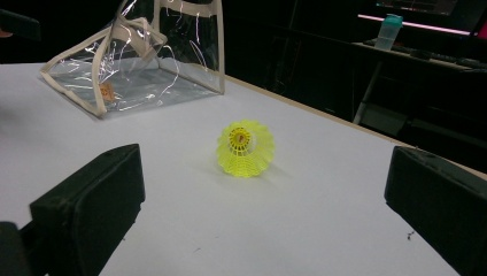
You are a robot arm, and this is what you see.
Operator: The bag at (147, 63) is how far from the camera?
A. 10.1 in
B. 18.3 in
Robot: B.
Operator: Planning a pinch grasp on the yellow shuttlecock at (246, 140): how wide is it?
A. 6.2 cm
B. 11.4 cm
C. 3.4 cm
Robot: A.
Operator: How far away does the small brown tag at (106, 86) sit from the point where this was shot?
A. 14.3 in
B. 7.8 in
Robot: A.
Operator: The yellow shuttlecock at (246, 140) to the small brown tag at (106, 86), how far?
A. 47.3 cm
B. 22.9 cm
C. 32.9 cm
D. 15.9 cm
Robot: B.
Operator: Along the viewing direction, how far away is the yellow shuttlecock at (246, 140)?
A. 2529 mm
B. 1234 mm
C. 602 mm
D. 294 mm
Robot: D.
